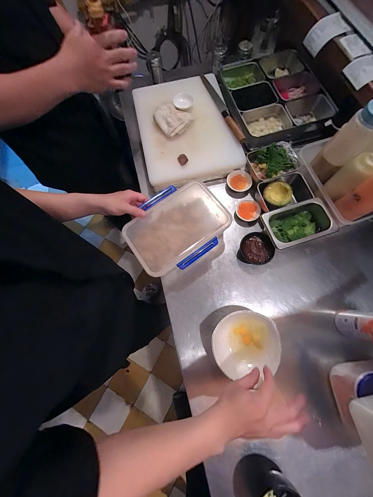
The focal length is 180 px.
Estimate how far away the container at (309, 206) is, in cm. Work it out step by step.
Endpoints: (266, 232), (329, 212)
Physical size ~ 18.3 cm
Apparent size = sqrt((329 - 266)**2 + (232 - 212)**2) = 66 px
Depth = focal length * physical size / apparent size = 180 * 18.3 / 66 = 49.9 cm
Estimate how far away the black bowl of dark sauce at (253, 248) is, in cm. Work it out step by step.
Endpoints: (237, 251), (275, 251)
Physical size ~ 10.3 cm
Apparent size = 275 - 237 = 38 px
Depth = focal length * physical size / apparent size = 180 * 10.3 / 38 = 48.8 cm
